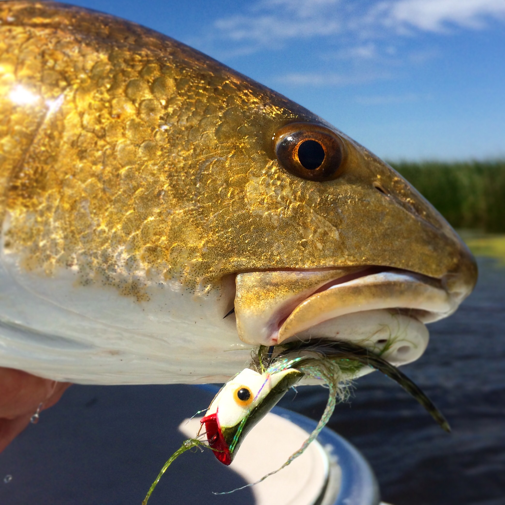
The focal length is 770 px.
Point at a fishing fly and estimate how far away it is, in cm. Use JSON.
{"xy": [276, 382], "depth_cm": 20.9}
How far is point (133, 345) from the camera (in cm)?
22.5
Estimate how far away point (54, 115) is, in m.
0.207
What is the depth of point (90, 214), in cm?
20.5
